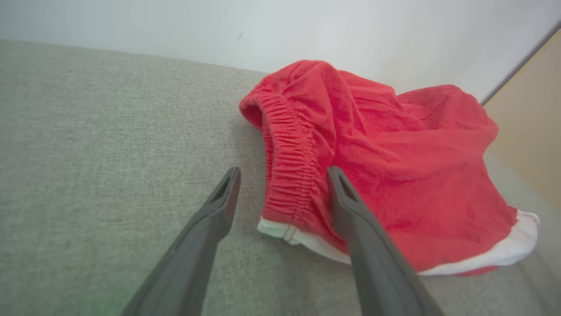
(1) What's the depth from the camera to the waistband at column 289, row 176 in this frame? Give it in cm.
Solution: 10.2 centimetres
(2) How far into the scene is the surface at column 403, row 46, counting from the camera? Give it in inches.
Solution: 21.9 inches
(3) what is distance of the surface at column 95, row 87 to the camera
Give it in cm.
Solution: 14.9 centimetres
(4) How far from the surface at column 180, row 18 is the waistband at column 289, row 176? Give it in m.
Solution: 0.374 metres
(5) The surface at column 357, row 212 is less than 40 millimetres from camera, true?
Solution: No
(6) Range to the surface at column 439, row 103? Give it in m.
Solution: 0.211 metres
